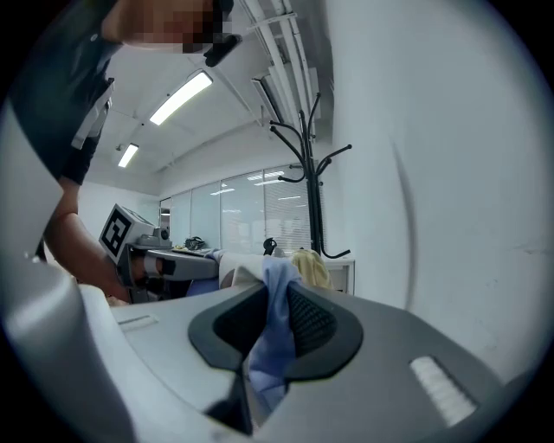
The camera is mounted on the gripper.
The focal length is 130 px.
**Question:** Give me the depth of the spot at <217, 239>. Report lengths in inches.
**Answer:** 111.8 in

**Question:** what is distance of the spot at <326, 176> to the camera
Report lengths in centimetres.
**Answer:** 218.3 cm

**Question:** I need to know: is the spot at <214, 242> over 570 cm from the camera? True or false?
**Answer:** false

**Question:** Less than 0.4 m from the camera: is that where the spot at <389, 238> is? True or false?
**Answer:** false

